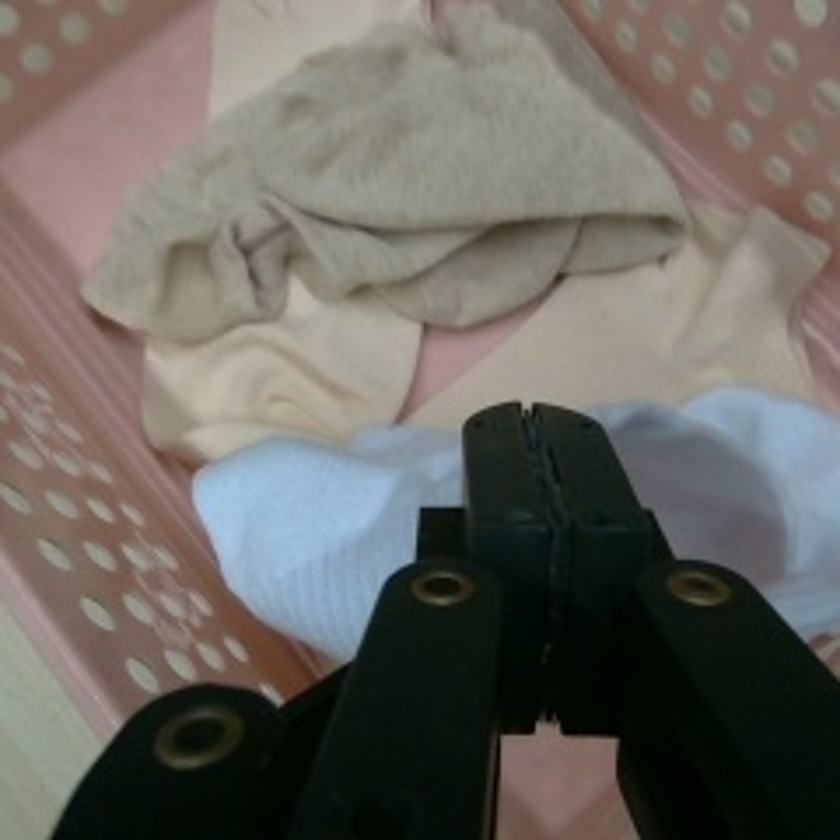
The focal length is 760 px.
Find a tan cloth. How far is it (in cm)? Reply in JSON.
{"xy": [428, 176], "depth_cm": 21.0}
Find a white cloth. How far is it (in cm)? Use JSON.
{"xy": [803, 495], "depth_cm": 18.7}
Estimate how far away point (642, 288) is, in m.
0.22
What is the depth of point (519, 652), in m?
0.08
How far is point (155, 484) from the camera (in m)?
0.22
